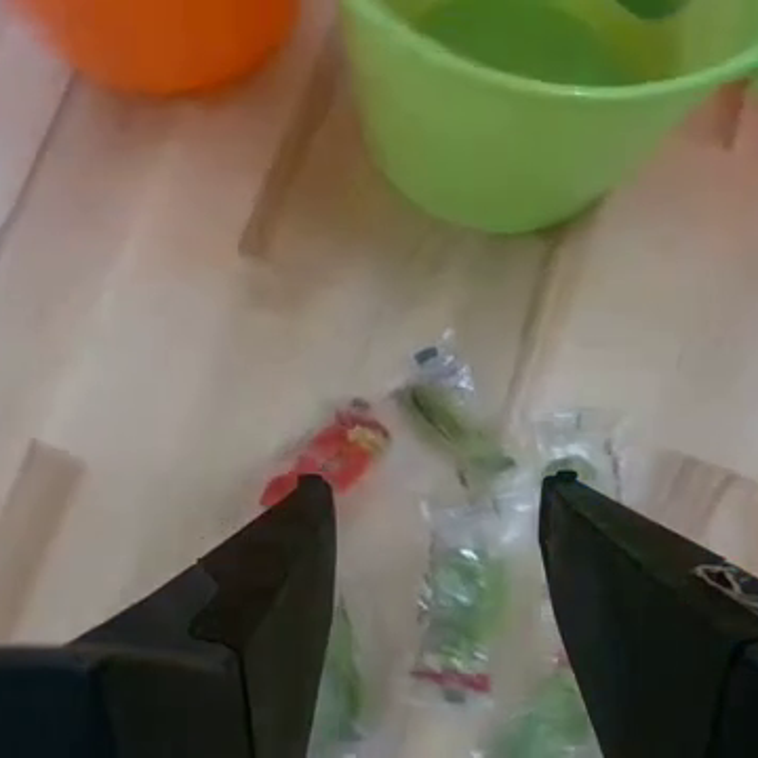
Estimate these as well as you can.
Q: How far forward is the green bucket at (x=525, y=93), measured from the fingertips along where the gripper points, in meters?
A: 0.076
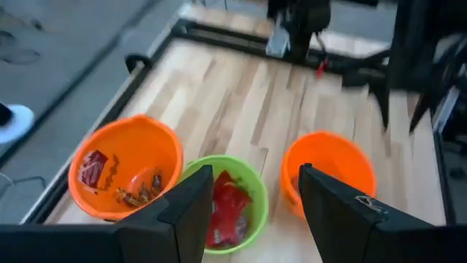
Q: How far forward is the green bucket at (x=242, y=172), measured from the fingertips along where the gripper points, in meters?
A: 0.258
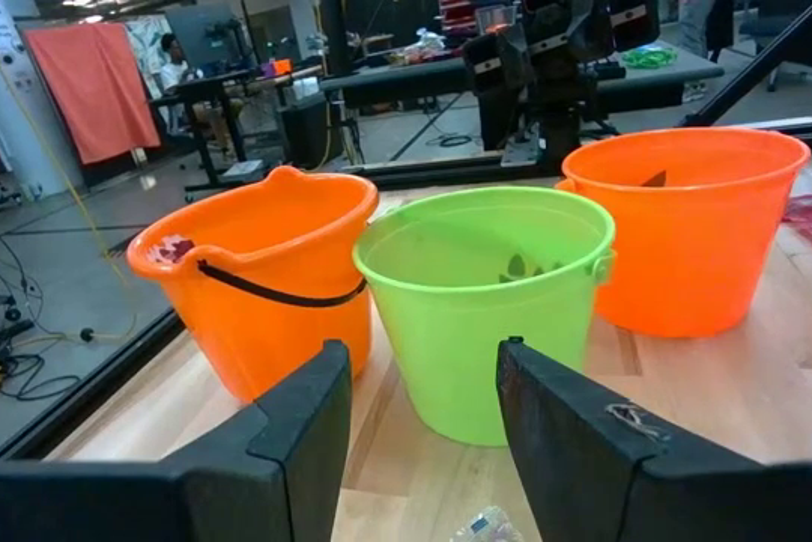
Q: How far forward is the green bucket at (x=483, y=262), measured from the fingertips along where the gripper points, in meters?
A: 0.250
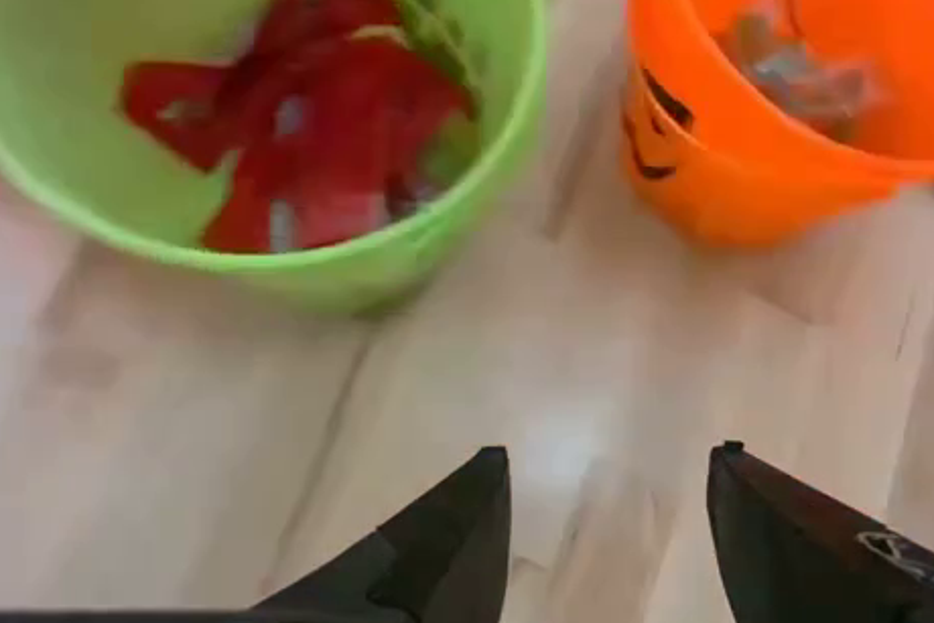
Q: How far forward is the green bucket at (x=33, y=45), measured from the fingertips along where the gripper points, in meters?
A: 0.097
